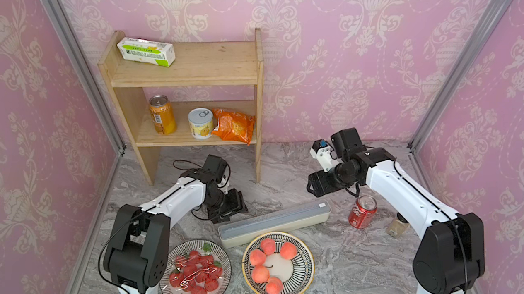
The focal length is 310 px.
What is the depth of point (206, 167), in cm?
80.1
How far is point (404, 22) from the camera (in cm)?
88.4
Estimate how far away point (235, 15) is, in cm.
87.6
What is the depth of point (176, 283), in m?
0.852
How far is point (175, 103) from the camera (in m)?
1.091
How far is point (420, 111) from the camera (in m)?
1.141
